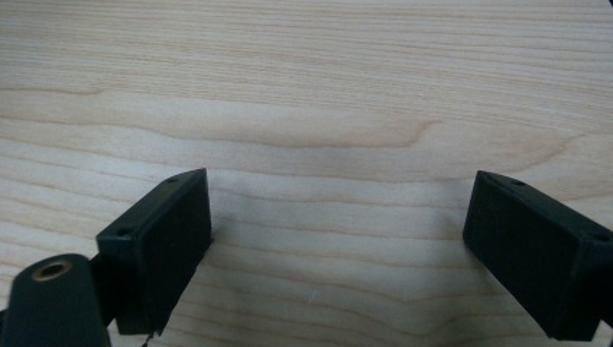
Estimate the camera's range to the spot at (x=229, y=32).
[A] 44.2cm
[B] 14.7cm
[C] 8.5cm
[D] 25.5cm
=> [B]
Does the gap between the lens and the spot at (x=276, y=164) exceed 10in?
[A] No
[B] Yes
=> [A]
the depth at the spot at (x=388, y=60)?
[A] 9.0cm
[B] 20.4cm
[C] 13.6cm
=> [C]
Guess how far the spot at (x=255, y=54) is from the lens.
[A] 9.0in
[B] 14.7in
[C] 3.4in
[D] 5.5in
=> [D]
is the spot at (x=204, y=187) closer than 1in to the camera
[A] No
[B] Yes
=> [A]
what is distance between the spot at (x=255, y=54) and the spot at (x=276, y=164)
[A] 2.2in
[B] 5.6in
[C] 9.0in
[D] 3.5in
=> [A]
